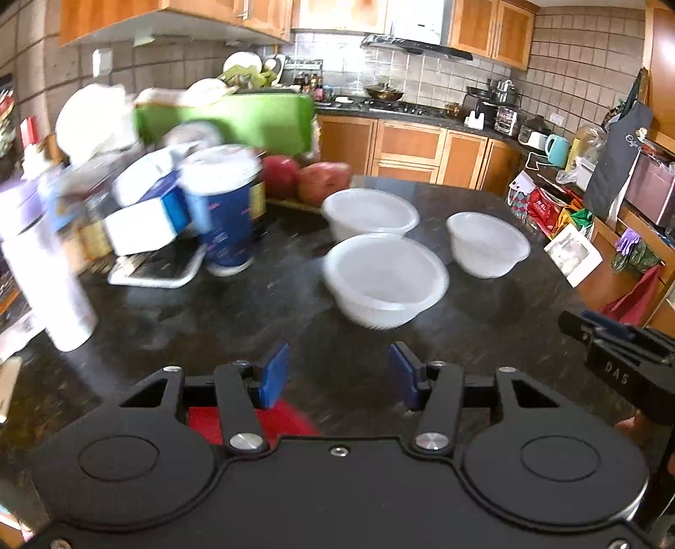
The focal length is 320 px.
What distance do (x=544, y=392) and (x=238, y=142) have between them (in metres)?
0.71

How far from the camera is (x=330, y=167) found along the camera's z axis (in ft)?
1.62

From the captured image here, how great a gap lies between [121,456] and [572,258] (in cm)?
182.1

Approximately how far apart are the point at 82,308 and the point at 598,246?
1.99 metres

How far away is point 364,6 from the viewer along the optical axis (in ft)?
6.16

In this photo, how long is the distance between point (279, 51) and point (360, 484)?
122.13 inches

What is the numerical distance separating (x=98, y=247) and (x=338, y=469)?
438 mm

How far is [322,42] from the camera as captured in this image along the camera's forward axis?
7.604ft

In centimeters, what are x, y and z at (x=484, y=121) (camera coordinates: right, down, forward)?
(132.3, -142.6, 242.9)

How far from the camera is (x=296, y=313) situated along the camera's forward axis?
35.0cm

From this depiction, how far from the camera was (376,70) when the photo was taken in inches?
99.15

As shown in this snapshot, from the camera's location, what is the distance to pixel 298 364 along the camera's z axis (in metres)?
0.30

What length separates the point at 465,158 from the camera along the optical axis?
2494mm

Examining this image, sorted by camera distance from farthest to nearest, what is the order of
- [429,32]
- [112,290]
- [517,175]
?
[517,175] > [429,32] > [112,290]

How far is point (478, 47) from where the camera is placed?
203.7cm

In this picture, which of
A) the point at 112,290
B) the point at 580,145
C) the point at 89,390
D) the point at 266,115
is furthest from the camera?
the point at 580,145

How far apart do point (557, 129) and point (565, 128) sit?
11.3 cm

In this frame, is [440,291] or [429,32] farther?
[429,32]

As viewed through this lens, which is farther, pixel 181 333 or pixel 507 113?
pixel 507 113

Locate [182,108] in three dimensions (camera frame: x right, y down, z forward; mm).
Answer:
(-331, -352, 532)

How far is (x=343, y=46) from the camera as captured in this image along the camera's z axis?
235.4cm

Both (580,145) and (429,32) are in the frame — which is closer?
(580,145)

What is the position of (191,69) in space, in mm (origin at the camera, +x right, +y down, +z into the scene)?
(-762, -1057, 1221)
